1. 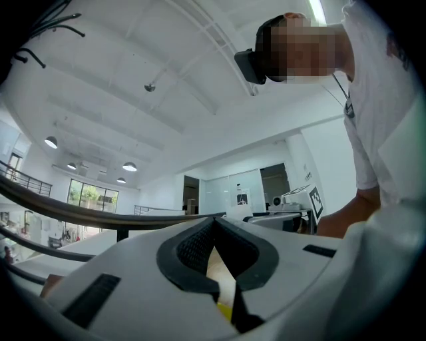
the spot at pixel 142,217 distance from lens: 0.5 meters
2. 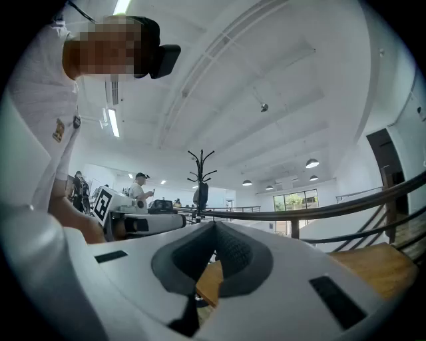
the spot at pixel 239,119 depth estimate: 3.5 meters
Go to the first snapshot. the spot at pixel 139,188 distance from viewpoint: 6.0 meters
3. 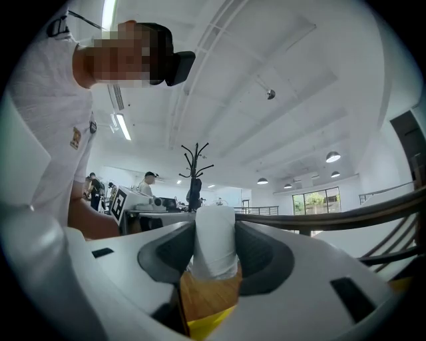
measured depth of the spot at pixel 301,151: 4.2 meters
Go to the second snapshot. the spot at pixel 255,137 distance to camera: 4.2 meters
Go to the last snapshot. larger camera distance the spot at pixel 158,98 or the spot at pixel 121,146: the spot at pixel 121,146
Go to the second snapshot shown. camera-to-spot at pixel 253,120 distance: 3.5 meters
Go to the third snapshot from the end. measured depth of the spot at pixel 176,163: 3.7 meters
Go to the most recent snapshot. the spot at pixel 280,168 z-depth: 5.9 meters
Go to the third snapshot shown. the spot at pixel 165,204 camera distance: 1.8 meters
